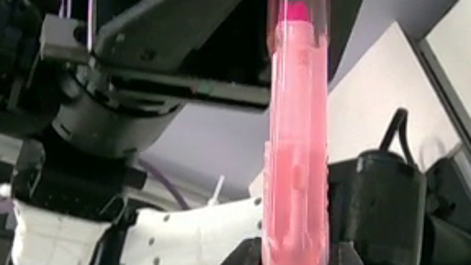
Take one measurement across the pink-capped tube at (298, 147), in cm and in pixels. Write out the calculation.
Actual span ≈ 1.2 cm
Edge pixels: (267, 147), (326, 147)
Span in the image = 326 − 267 = 59 px
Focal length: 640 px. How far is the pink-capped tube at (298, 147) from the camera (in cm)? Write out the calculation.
Distance = focal length × actual span / span in the image = 640 × 1.2 / 59 = 13.0 cm
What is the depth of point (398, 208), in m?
0.39
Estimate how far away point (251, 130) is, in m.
0.73
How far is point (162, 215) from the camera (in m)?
0.50
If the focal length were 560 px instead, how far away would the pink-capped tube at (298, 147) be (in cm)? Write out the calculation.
Distance = focal length × actual span / span in the image = 560 × 1.2 / 59 = 11.4 cm
